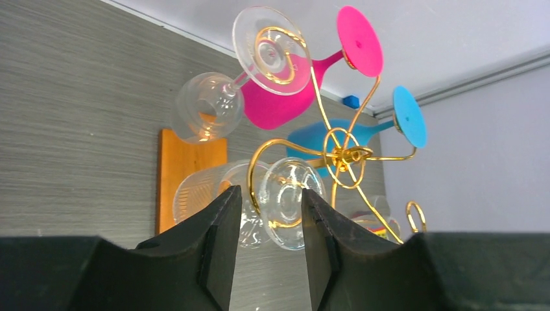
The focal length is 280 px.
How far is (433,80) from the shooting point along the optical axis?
2.575 feet

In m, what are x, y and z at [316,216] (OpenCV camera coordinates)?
(0.015, 0.021, 0.099)

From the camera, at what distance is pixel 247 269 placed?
52.9 cm

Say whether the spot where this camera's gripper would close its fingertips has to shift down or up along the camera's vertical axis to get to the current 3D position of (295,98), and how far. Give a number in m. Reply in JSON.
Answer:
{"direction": "up", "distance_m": 0.088}

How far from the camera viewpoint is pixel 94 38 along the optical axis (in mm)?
436

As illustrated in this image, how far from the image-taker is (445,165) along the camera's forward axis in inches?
32.13

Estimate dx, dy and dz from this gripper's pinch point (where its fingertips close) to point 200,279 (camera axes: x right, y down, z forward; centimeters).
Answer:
(-1.5, 1.2, -8.0)

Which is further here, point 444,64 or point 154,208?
point 444,64

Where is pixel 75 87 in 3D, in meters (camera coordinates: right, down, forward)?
(-0.292, -0.100, 0.406)

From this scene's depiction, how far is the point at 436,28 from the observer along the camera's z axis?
22.81 inches

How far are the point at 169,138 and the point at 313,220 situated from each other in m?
0.41

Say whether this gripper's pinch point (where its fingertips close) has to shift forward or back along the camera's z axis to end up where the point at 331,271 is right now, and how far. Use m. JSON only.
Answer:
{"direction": "back", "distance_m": 0.081}

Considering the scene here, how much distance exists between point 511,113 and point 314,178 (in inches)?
31.23

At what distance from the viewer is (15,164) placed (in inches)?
13.70

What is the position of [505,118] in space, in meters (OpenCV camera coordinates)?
(0.601, -0.097, 0.723)

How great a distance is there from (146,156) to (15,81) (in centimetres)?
18.7

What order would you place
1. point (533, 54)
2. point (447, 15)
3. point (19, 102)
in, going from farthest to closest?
point (533, 54) > point (447, 15) > point (19, 102)

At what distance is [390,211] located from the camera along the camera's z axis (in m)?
0.92

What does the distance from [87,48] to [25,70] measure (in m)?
0.09

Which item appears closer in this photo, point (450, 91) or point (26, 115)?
point (26, 115)

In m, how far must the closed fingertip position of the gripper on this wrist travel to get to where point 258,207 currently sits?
0.02

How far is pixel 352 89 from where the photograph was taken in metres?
0.83

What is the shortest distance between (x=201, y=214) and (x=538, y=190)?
857mm

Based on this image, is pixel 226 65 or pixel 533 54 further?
pixel 533 54

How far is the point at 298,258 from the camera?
2.017ft

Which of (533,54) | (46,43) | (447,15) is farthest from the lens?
(533,54)

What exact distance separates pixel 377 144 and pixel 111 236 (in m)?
0.81
